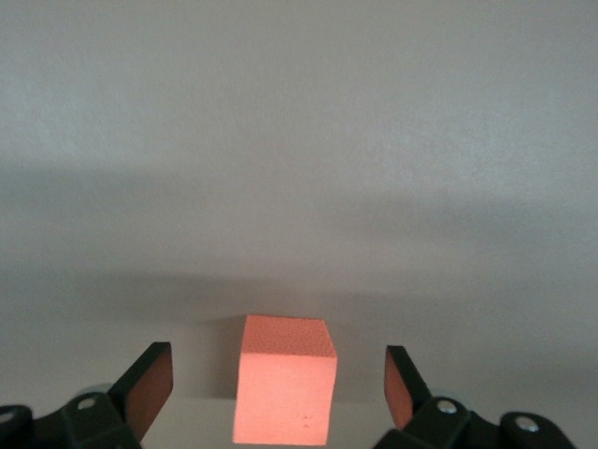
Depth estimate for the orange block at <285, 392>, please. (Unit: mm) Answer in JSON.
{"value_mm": 224}

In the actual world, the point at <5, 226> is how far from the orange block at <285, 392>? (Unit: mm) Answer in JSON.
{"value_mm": 222}

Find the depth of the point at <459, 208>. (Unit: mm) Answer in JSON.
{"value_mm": 272}

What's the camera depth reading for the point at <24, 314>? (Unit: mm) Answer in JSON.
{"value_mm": 260}

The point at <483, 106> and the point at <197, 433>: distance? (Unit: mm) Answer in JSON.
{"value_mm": 331}

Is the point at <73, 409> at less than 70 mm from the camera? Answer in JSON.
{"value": false}

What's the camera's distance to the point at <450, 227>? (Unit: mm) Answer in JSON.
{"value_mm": 274}

